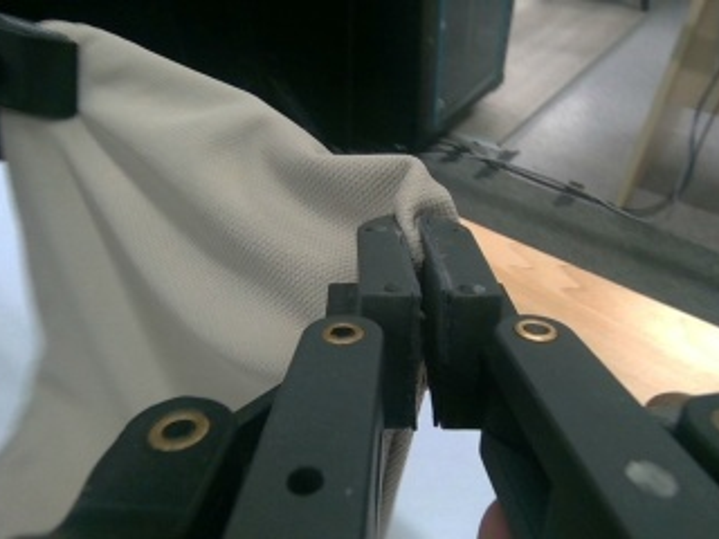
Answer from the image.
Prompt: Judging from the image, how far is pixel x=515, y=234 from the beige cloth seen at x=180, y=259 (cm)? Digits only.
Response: 133.7

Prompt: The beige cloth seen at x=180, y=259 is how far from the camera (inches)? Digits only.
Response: 5.2

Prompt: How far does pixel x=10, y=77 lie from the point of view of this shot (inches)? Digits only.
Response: 5.6

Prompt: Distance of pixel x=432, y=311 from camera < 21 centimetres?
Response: Yes.

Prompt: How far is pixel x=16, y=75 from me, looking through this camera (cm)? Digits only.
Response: 14.2

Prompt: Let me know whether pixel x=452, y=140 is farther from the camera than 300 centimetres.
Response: No.

